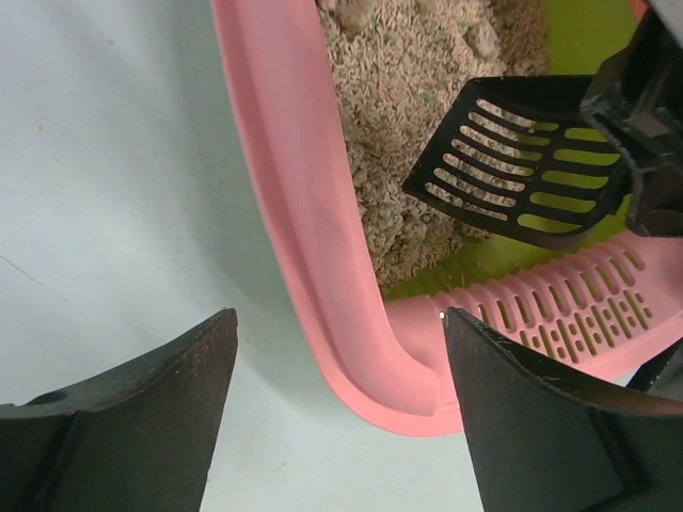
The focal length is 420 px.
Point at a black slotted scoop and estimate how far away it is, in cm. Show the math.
Pixel: (513, 164)
Opposite edges: (451, 109), (620, 201)
Apparent size = √((620 - 451)² + (201 - 109)²) = 192 px
Physical size ≈ 11.1 cm
Depth = focal length × physical size / apparent size = 420 × 11.1 / 192 = 24.3 cm
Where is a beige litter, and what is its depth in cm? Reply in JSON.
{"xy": [403, 56], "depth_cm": 29.2}
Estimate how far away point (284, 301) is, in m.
0.295
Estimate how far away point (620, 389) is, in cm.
6.9
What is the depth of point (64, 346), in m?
0.263
